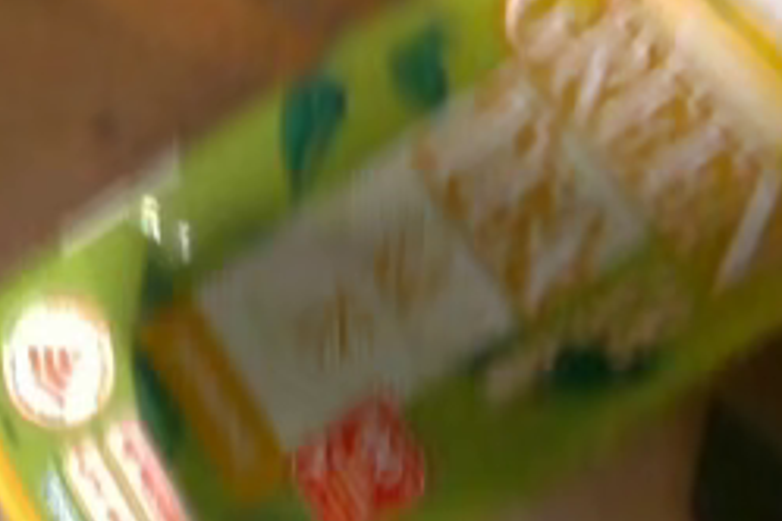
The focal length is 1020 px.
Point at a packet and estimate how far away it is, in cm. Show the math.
Pixel: (723, 64)
Endpoints: (347, 35), (627, 421)
Size in the image = √((627 - 347)² + (421 - 35)²) = 477 px
Real size ≈ 5.6 cm
Distance = focal length × real size / size in the image = 1020 × 5.6 / 477 = 12.0 cm
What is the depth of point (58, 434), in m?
0.128
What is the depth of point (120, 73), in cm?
17.4
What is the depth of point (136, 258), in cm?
13.1
